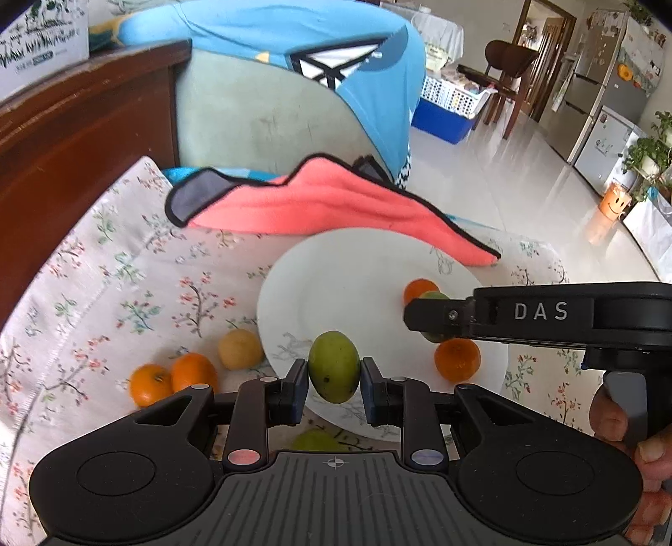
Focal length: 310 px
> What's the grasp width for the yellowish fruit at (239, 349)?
2.9 cm
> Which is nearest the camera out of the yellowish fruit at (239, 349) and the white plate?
the yellowish fruit
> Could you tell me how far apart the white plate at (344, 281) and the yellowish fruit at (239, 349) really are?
11.0 cm
